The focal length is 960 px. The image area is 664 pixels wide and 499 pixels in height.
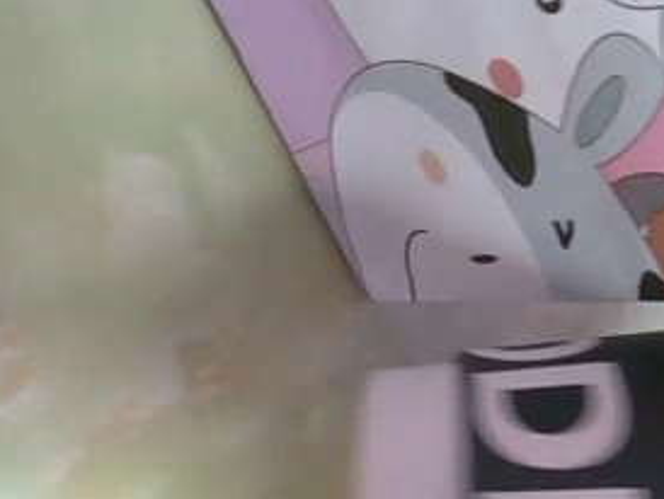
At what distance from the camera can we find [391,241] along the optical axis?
5.89 inches

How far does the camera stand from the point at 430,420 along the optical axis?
0.13 meters

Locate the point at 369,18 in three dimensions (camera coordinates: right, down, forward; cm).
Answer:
(0.5, -2.9, 12.2)

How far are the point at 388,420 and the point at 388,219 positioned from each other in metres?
0.03

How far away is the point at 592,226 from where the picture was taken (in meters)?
0.12

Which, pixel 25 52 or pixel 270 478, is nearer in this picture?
pixel 25 52

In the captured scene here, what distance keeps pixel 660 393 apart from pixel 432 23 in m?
0.05

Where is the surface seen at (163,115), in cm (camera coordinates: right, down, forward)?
(-2.4, -1.9, 14.0)

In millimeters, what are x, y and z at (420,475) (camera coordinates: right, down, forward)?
(11, 29, 122)

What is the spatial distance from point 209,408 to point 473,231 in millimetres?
48

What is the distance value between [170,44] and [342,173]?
0.103 ft

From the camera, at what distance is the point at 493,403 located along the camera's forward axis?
0.411 feet

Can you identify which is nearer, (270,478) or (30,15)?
(30,15)

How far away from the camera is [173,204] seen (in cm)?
14.1

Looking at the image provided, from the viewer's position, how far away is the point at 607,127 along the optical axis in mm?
109

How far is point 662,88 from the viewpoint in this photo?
10.1 cm

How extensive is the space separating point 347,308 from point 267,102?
0.04 metres

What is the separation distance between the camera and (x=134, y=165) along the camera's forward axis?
13.7 centimetres

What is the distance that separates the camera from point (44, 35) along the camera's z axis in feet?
0.42

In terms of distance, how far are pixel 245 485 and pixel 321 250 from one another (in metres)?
0.04
